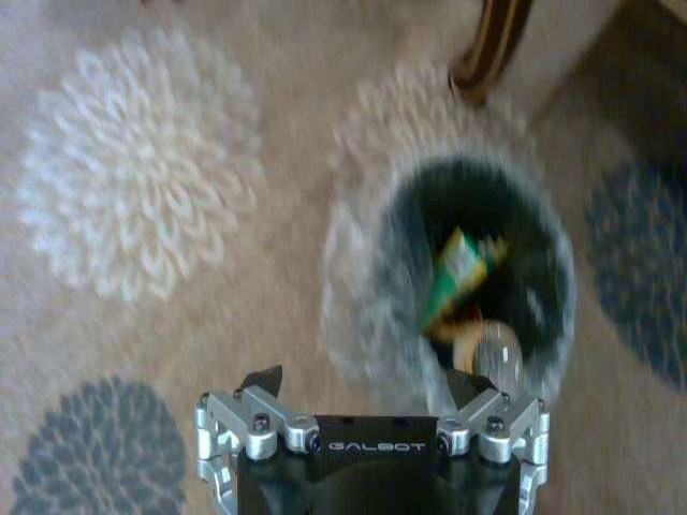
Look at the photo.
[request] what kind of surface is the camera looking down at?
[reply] it's looking down at a beige carpet with big flower-like patterns.
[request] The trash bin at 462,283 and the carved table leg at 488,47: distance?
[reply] 40.0 centimeters.
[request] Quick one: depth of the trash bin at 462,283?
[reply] 53.0 centimeters.
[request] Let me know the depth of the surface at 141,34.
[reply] 77.2 centimeters.
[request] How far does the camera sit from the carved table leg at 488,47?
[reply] 69.6 centimeters.
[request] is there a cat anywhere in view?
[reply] no, there's no cat in view.
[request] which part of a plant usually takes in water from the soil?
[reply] the roots
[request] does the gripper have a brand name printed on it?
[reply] yes, there's a brand name printed on the gripper.
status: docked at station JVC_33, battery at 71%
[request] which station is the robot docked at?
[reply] station JVC_33
